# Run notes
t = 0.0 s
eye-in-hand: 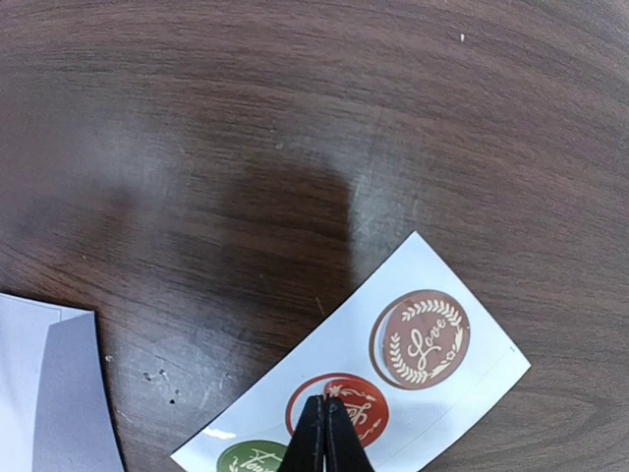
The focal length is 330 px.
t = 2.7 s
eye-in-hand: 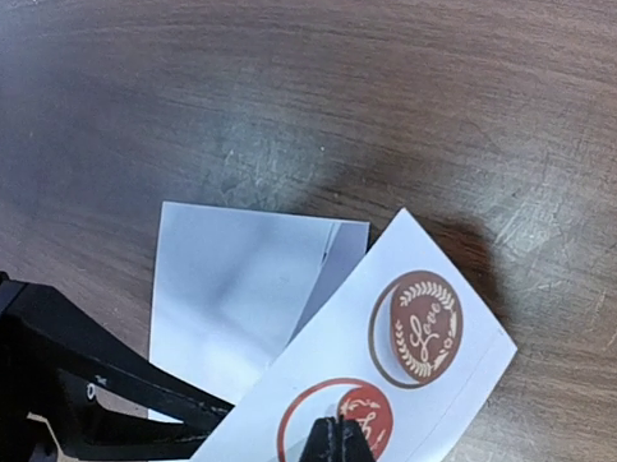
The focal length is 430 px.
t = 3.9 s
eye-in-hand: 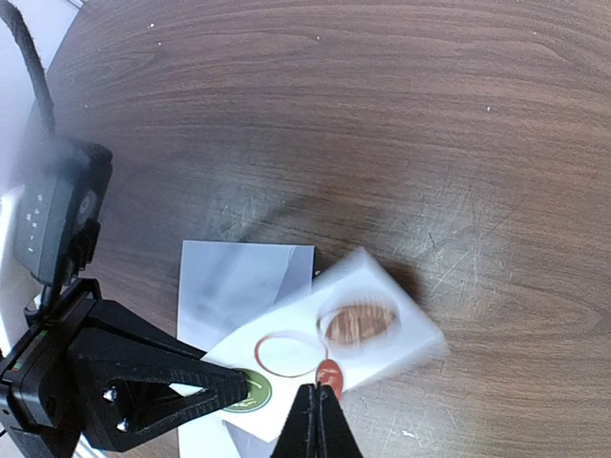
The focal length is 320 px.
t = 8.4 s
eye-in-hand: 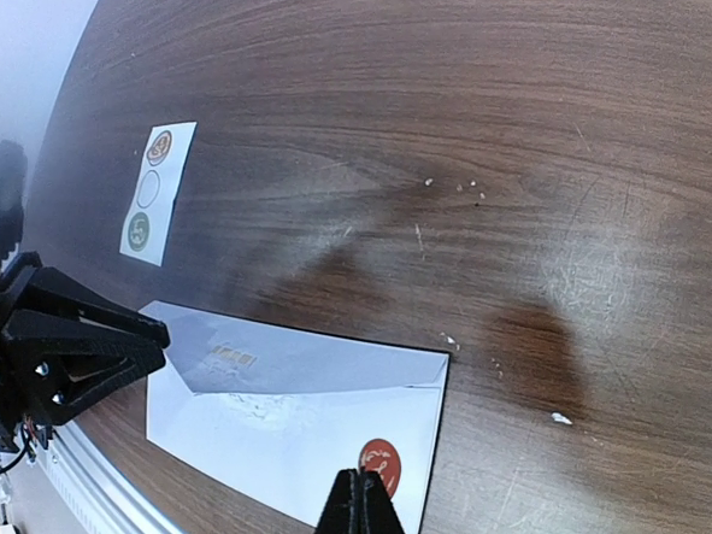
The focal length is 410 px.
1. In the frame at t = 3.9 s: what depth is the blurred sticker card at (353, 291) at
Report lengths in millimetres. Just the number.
110
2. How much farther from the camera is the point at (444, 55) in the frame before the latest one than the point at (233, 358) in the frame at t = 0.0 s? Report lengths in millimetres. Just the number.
109
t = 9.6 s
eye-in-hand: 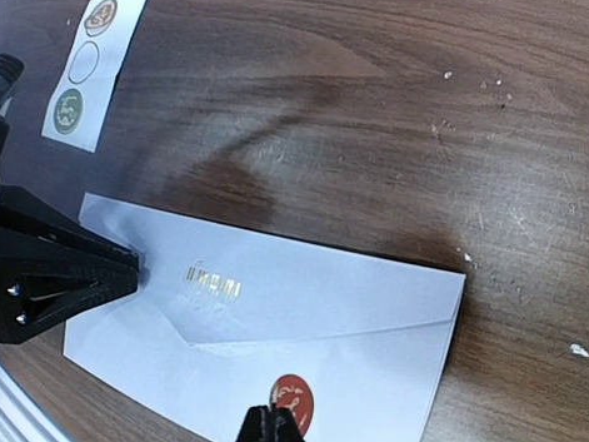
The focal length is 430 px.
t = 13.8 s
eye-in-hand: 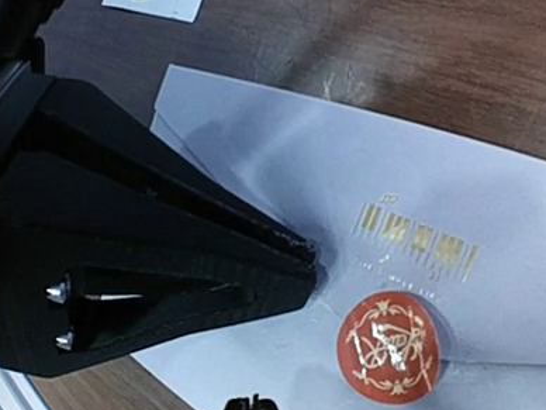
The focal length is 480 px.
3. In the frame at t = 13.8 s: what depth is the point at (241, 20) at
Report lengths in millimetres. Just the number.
157
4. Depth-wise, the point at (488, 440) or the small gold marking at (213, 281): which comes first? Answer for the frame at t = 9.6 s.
point at (488, 440)
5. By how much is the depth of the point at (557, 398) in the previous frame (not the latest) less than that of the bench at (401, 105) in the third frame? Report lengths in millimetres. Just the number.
71
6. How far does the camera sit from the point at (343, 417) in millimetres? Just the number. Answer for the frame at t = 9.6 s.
171
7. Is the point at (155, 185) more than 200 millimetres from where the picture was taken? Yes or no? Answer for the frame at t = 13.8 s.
No
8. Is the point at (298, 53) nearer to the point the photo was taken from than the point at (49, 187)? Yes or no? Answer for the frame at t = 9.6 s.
Yes
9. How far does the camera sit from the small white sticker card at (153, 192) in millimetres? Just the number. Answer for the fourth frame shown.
302
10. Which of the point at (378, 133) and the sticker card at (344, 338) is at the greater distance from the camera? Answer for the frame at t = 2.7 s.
point at (378, 133)
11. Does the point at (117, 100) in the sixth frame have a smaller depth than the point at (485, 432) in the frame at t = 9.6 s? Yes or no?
No
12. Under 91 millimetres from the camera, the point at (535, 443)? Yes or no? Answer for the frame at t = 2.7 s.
No
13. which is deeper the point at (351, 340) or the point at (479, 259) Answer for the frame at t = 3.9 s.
point at (479, 259)
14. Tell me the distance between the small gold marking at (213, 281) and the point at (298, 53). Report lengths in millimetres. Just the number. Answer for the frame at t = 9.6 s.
117
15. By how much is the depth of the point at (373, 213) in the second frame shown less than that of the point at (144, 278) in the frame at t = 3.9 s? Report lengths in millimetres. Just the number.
83
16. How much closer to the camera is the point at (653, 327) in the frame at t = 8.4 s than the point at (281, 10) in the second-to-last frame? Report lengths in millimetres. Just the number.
61
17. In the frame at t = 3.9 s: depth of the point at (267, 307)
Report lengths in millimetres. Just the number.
217
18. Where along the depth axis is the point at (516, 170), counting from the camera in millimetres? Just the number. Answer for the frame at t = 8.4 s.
172
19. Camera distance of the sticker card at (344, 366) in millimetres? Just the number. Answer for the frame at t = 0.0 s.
94
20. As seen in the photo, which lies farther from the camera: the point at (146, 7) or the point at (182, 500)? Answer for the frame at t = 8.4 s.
point at (146, 7)
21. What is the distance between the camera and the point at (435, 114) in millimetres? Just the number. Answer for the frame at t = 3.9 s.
200
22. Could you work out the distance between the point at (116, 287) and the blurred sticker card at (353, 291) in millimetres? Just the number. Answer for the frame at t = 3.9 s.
262
